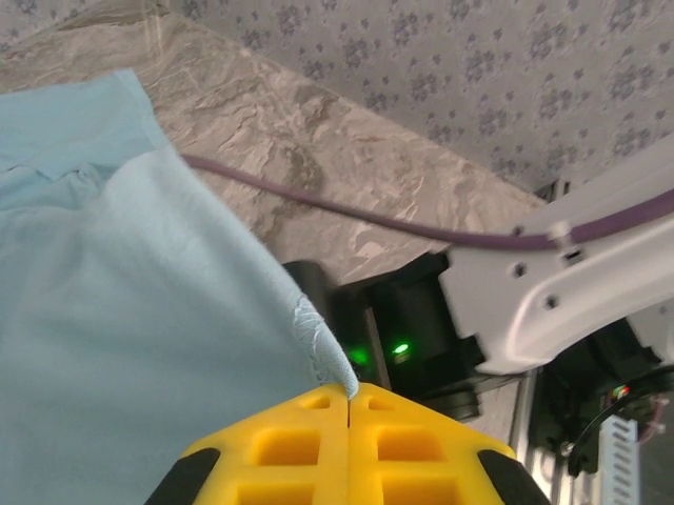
the surface at (606, 138) z-depth:
56.4 centimetres
distance the surface at (433, 195) to the surface at (167, 77):
38.4 centimetres
the surface at (300, 83) distance to camera:
60.2 centimetres
viewer distance to the surface at (433, 195):
54.6 centimetres
